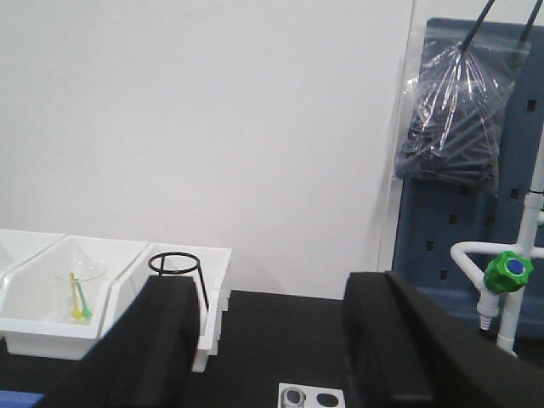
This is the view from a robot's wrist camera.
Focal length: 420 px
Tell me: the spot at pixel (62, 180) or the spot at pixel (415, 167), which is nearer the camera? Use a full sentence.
For the spot at pixel (62, 180) versus the spot at pixel (415, 167), closer to the camera is the spot at pixel (415, 167).

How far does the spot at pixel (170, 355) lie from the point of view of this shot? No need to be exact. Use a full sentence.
The camera is separated from the spot at pixel (170, 355) by 82 mm.

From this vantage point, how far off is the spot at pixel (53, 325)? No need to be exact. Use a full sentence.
The spot at pixel (53, 325) is at a depth of 590 mm.

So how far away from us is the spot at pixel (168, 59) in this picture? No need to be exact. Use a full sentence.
The spot at pixel (168, 59) is at a depth of 771 mm.

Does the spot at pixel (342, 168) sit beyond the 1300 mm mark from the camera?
no

